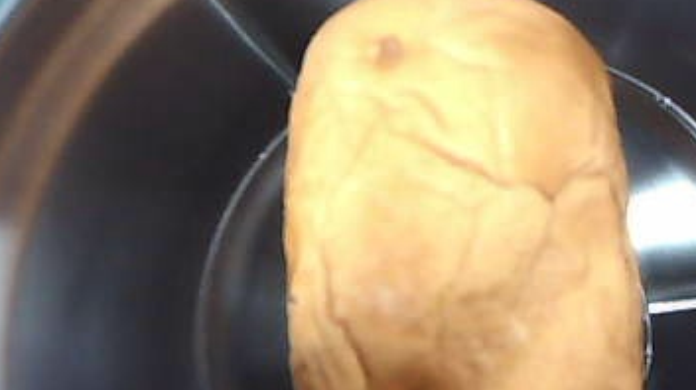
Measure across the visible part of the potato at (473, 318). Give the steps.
Real size ≈ 4.5 cm
Edges: (289, 327), (643, 311)
Apparent size = √((643 − 289)² + (327 − 311)²) = 354 px
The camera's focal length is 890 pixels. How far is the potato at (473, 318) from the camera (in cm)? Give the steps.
Distance from the camera = focal length × real size / apparent size = 890 × 4.5 / 354 = 11.3 cm
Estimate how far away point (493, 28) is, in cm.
11.8
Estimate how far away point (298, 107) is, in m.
0.118
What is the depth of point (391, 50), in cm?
11.6
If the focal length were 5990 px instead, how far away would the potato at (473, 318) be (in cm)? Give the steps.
Distance from the camera = focal length × real size / apparent size = 5990 × 4.5 / 354 = 76.1 cm
